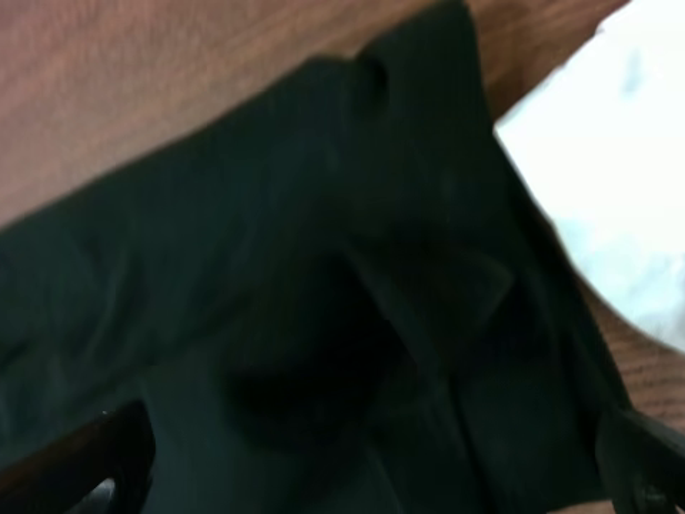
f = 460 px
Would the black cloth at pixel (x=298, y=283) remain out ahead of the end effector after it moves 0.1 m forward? no
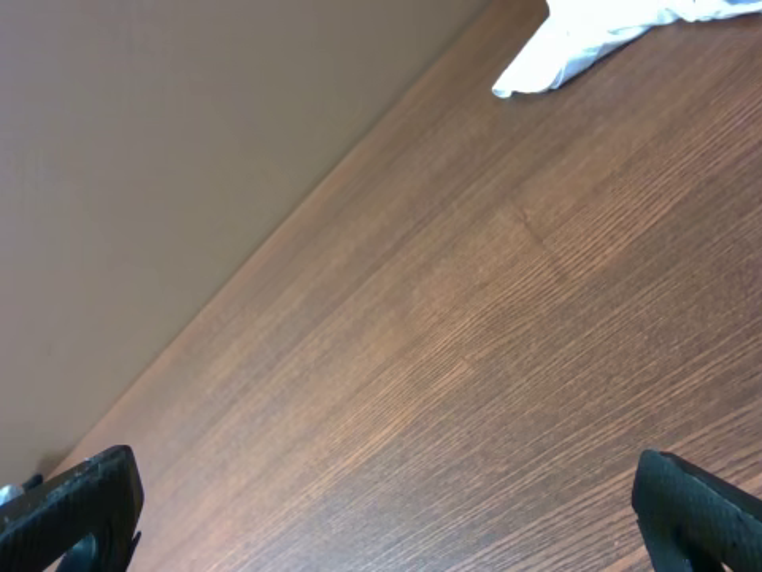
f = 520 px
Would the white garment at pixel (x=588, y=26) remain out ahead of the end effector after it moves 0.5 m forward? no
